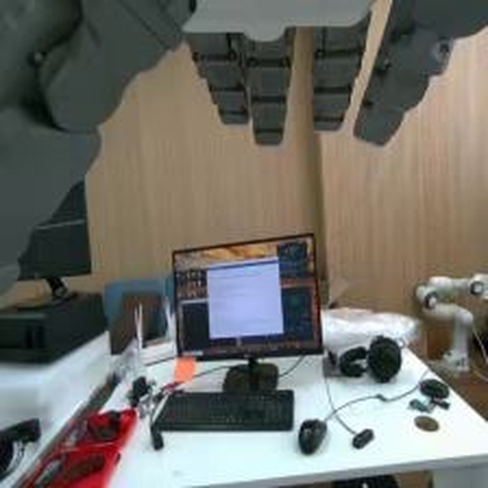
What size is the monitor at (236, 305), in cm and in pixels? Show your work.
Actual size ≈ 51.1 cm
Opposite edges: (177, 310), (316, 300)
Size in pixels = √((316 − 177)² + (310 − 300)²) = 139 px
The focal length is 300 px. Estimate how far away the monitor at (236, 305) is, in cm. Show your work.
Depth = focal length × actual size / size in pixels = 300 × 51.1 / 139 = 110.3 cm
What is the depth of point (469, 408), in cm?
83.4
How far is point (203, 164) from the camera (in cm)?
273.8
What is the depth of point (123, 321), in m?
2.312
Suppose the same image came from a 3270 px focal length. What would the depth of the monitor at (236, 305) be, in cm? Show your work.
Depth = focal length × actual size / size in pixels = 3270 × 51.1 / 139 = 1202.1 cm
